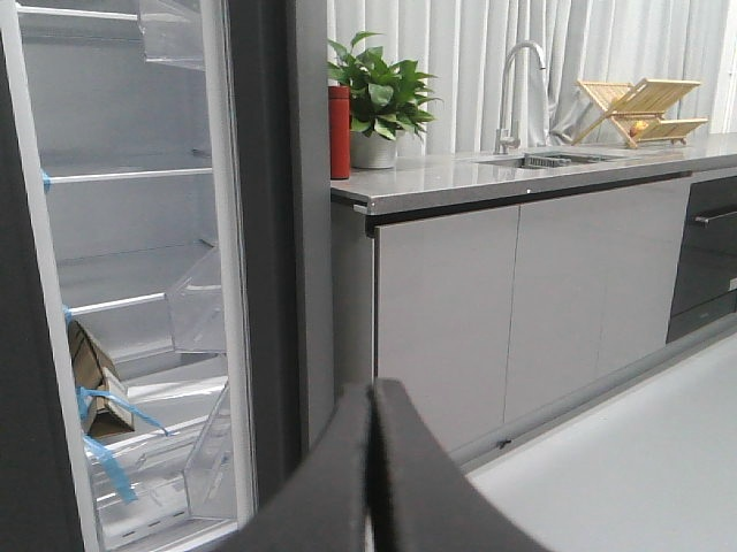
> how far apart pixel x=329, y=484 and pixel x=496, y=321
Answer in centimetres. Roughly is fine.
148 centimetres
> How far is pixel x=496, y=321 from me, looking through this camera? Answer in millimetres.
1508 millimetres
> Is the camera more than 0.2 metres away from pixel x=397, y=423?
no
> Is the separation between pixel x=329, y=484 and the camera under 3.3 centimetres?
no
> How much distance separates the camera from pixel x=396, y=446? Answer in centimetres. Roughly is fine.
9 centimetres
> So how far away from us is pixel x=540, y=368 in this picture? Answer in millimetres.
1697 millimetres
